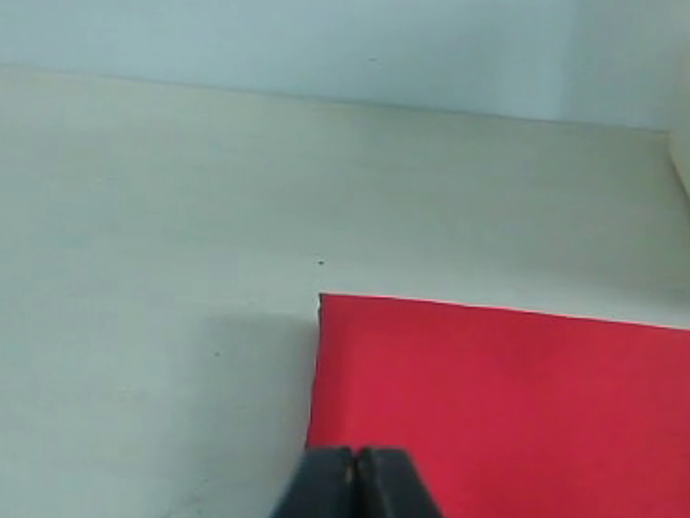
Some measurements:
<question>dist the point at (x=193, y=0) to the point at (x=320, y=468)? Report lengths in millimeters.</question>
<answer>591 mm.</answer>
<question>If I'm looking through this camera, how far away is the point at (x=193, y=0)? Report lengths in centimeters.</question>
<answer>65.1 cm.</answer>
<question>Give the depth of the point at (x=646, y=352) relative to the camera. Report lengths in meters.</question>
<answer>0.426 m.</answer>
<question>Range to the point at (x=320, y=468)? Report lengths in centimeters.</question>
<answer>10.7 cm.</answer>
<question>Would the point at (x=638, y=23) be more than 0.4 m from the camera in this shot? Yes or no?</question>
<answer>Yes.</answer>
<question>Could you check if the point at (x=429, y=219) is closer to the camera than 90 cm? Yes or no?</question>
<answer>Yes.</answer>
